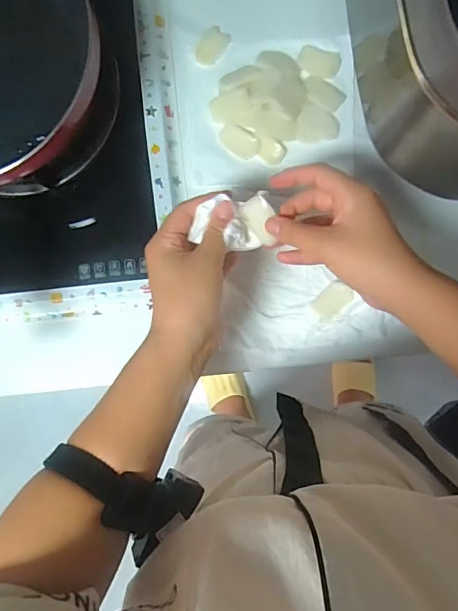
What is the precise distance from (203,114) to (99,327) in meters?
0.26

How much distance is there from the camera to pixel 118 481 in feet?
1.05

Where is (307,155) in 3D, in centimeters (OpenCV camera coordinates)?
(8.3, -16.1, 50.2)

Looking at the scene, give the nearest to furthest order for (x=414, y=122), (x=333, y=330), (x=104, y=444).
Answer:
1. (x=104, y=444)
2. (x=414, y=122)
3. (x=333, y=330)

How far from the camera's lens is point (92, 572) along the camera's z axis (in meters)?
0.30

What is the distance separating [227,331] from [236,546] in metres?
0.28

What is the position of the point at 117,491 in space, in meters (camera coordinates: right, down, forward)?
(-0.076, 0.126, 0.319)

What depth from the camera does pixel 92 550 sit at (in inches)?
11.91

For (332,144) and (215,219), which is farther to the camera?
(332,144)

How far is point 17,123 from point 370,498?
0.49 m

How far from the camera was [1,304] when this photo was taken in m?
0.51

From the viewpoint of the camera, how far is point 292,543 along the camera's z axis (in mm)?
214

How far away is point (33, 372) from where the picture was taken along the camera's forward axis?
535 mm

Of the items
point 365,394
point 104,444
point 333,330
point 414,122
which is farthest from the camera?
point 365,394

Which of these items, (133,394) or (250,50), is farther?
(250,50)

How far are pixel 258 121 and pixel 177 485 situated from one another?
35.8cm

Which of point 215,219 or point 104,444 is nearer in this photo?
point 104,444

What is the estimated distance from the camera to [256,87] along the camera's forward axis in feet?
1.60

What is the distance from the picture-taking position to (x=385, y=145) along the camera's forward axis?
0.46 metres

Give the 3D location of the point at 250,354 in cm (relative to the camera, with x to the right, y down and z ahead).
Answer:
(2.3, 5.1, 49.3)

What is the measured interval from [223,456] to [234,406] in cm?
80.4

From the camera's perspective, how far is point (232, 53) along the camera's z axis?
510mm

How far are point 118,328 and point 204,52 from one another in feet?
1.04
